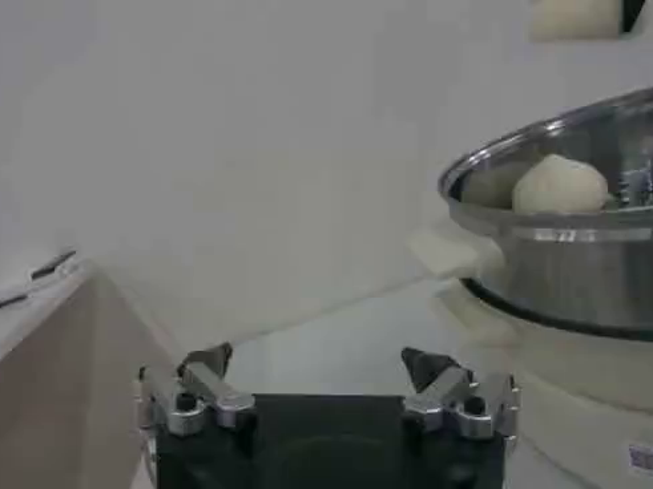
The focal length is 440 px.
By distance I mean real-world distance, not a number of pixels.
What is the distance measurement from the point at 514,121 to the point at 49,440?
3.020 ft

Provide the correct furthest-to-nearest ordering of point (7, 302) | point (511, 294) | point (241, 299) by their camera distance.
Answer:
point (241, 299), point (7, 302), point (511, 294)

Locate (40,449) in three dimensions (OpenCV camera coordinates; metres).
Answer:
(-0.503, 0.361, 0.732)

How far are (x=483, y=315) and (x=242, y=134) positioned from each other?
42.1 cm

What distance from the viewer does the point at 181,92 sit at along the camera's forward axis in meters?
0.585

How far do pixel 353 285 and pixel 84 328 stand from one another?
43.8cm

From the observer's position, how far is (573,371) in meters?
0.289

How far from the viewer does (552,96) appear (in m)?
0.644

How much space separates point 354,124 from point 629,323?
452 millimetres

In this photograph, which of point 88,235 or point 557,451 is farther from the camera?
point 88,235

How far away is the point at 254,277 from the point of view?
681 millimetres

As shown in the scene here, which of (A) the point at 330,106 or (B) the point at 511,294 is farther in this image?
(A) the point at 330,106

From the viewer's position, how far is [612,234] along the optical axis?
0.754 feet

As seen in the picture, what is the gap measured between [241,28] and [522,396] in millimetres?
528

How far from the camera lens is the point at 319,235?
0.671 m

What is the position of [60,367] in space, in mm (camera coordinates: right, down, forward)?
(-440, 203, 693)

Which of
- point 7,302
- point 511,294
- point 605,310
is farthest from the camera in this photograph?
point 7,302

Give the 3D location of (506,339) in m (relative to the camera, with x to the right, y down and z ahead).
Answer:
(0.125, 0.066, 0.315)

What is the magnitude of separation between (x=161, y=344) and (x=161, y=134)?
33.8 centimetres

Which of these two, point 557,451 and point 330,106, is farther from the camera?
point 330,106

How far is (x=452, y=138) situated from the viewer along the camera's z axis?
647 millimetres

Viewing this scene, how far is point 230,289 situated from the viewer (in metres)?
0.684

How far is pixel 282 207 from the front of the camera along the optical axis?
2.136 feet
